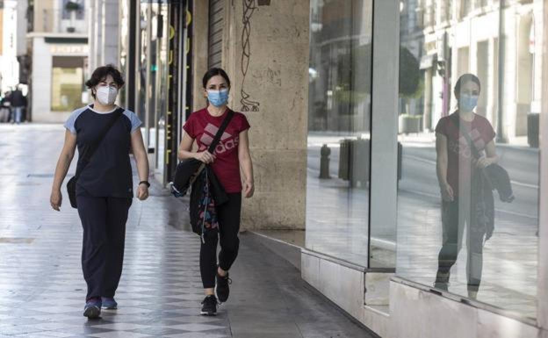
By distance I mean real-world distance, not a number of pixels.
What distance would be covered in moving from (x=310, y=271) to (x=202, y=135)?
2256 mm

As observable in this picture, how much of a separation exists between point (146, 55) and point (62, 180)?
2046 centimetres

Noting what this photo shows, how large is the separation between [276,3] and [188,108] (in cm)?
696

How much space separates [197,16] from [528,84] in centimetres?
1436

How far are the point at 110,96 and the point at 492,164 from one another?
337 centimetres

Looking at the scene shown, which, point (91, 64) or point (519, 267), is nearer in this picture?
point (519, 267)

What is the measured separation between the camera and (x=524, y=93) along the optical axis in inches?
244

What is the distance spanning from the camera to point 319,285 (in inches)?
408

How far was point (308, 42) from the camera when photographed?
48.4 ft

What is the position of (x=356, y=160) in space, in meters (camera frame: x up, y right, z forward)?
(0.06, 0.63, 9.71)

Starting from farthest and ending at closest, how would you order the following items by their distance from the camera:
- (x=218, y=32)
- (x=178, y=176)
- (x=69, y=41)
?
1. (x=69, y=41)
2. (x=218, y=32)
3. (x=178, y=176)

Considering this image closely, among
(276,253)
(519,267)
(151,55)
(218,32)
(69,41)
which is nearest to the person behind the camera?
(519,267)

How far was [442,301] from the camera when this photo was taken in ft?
23.1

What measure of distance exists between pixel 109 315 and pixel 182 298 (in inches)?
39.0

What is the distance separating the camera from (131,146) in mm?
9195

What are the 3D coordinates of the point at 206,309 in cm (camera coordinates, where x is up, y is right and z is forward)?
(-98, -47, 888)

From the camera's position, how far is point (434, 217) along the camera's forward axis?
24.5 feet

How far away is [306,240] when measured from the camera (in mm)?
11070

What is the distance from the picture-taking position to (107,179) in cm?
891

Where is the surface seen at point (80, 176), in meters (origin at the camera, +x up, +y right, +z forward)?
(-0.05, -1.36, 8.96)

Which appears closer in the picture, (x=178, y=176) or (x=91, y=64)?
(x=178, y=176)

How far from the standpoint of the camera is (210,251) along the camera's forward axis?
9.01 meters

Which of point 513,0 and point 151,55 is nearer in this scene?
point 513,0
